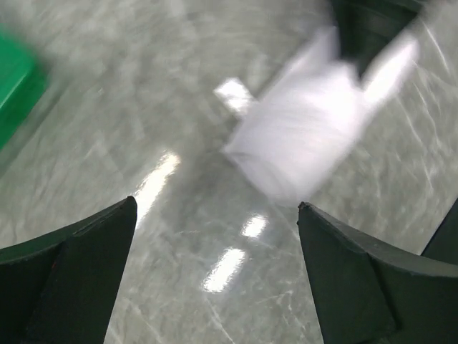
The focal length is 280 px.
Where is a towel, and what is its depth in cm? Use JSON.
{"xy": [300, 136], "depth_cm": 33.6}
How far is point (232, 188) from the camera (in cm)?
32.6
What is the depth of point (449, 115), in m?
0.36
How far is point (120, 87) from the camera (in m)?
0.31
